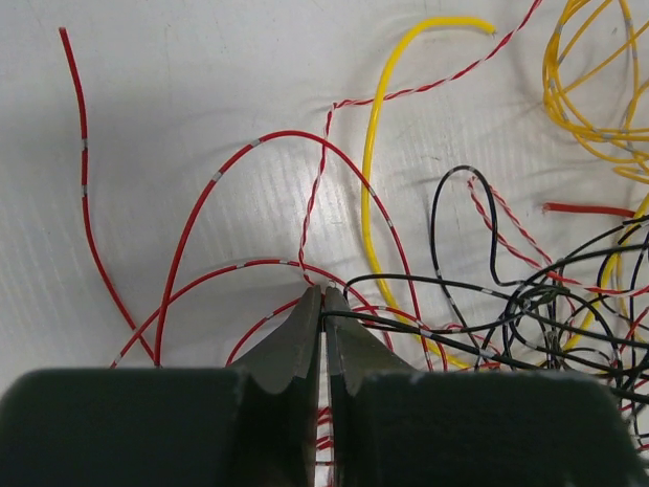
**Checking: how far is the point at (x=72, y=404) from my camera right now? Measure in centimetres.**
3.2 centimetres.

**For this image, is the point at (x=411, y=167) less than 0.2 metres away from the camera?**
Yes

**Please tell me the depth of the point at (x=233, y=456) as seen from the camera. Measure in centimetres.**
About 3.5 centimetres.

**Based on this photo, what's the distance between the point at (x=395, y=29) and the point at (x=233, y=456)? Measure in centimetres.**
It's about 14.9 centimetres.

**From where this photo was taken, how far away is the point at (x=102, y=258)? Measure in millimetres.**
Roughly 130 millimetres.

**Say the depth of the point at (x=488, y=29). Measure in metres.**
The camera is 0.155 metres from the point at (x=488, y=29).

